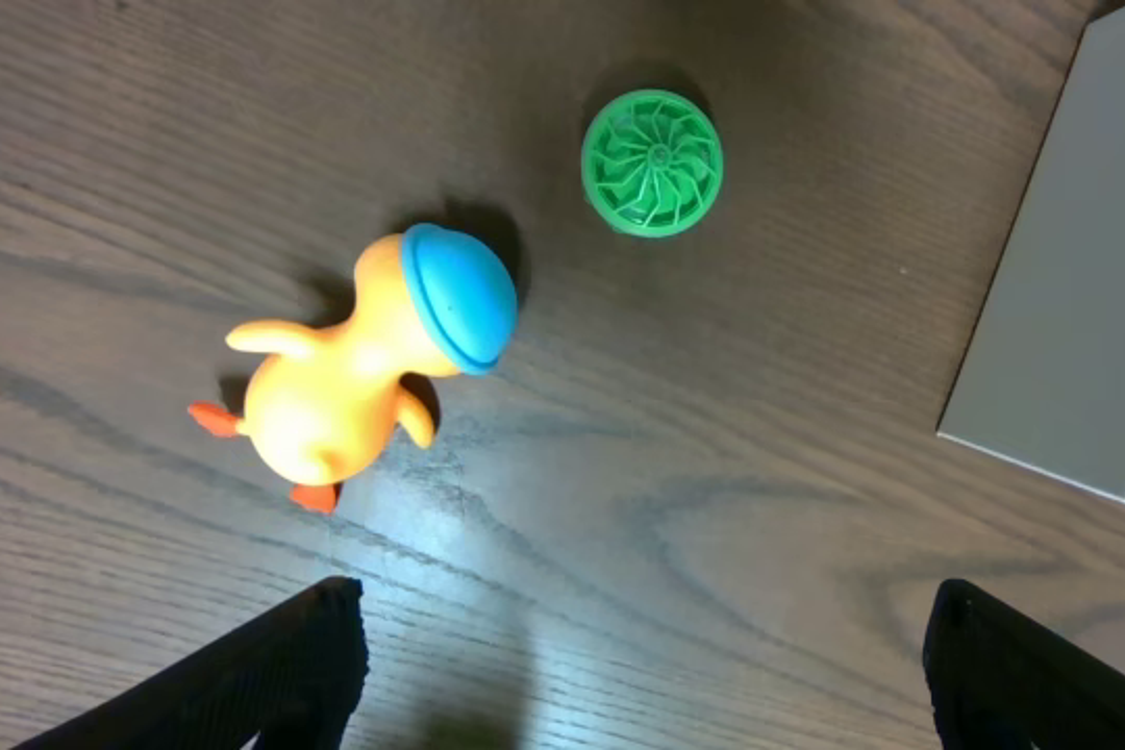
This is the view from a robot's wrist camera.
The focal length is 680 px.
Looking at the picture, would you say the blue cap at (x=463, y=298) is left or right of the green round disc at (x=653, y=161)?

left

is the green round disc at (x=653, y=161) too wide for a gripper opening of 20 millimetres? Return a boolean.

True

Looking at the frame, which way is the blue cap at (x=463, y=298) from the green round disc at (x=653, y=161), up or down?

down

